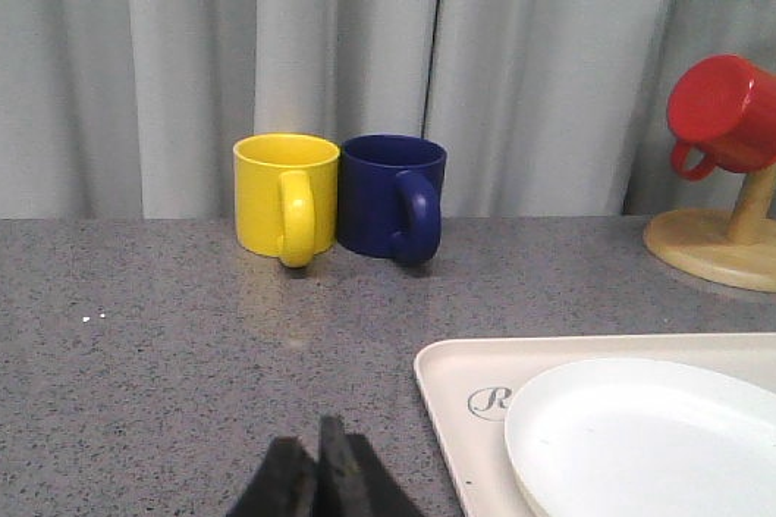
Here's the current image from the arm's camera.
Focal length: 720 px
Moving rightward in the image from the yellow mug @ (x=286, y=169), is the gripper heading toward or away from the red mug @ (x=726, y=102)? toward
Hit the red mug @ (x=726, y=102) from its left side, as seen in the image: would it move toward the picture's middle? no
